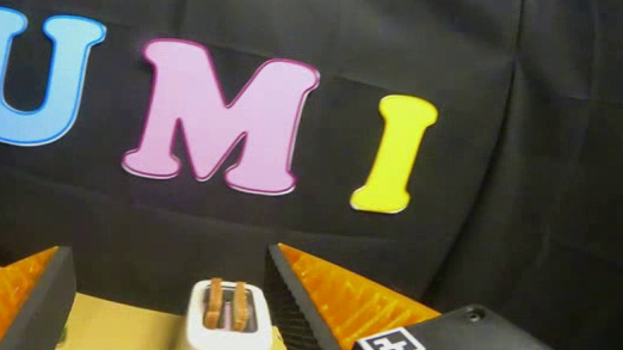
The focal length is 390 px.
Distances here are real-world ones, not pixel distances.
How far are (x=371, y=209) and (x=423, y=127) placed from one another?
244 millimetres

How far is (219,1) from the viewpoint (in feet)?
2.23

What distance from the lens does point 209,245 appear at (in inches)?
31.35

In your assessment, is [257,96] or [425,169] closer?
[257,96]

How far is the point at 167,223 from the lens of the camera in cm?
75.4

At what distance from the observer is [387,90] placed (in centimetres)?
84.8

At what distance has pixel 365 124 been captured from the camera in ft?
2.78

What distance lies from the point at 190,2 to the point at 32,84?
371 mm

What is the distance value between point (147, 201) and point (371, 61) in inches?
22.75

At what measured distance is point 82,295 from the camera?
67.9cm

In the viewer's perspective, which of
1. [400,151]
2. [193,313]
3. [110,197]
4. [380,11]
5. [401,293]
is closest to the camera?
[193,313]

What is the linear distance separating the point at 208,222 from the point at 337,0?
599 mm

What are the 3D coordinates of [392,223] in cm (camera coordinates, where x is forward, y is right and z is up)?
(94.4, 20.1, -14.0)

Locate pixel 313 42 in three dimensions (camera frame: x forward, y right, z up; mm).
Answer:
(764, 14, 305)

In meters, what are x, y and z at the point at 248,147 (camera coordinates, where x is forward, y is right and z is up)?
(0.766, -0.123, 0.062)

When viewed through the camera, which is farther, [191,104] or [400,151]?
[400,151]

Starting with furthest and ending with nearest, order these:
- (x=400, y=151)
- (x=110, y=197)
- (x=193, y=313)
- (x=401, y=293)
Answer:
(x=401, y=293) > (x=400, y=151) > (x=110, y=197) > (x=193, y=313)

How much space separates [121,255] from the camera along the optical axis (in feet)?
2.43

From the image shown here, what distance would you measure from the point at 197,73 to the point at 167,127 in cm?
13.3

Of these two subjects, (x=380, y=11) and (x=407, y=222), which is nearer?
(x=380, y=11)

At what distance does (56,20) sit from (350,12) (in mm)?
619

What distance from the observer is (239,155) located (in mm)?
768

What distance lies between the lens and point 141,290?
0.78 metres
